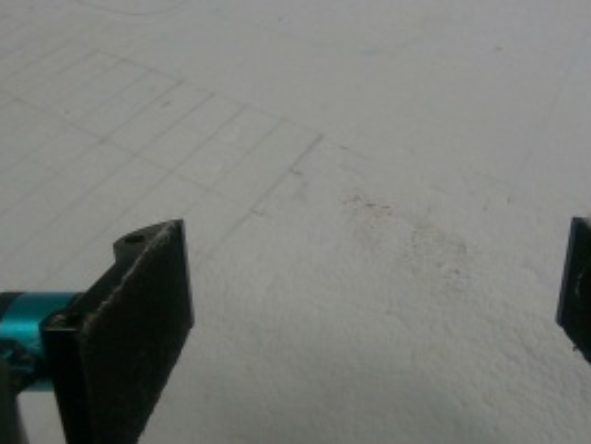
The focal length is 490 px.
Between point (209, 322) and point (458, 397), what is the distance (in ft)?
0.24

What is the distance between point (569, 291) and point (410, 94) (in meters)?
0.14

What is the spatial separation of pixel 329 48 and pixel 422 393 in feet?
0.58

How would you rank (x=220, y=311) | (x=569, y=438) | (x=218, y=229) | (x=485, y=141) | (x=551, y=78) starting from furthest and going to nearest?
(x=551, y=78), (x=485, y=141), (x=218, y=229), (x=220, y=311), (x=569, y=438)

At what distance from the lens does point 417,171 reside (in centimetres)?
18.5

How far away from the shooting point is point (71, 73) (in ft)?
0.80

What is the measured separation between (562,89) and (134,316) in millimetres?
209

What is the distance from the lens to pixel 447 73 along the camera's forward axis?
8.84 inches

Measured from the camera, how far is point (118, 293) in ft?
0.24

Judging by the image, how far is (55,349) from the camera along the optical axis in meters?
0.07

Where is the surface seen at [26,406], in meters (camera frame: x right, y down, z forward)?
(-0.068, 0.047, 0.127)

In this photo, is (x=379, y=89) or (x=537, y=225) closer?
(x=537, y=225)

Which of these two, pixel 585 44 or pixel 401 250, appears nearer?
pixel 401 250

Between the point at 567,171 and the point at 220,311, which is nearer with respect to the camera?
the point at 220,311

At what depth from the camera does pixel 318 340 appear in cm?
14.2

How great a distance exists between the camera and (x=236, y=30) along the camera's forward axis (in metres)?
0.26

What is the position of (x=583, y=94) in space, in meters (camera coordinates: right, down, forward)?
(0.126, -0.056, 0.209)

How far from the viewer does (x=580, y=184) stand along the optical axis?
174 millimetres

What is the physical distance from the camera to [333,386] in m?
0.13

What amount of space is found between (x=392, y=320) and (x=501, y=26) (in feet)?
0.61

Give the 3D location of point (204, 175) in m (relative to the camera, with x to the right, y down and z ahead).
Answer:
(-0.034, -0.018, 0.191)

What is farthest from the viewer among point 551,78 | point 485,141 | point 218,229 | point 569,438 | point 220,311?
point 551,78

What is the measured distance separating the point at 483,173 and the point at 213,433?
129 mm
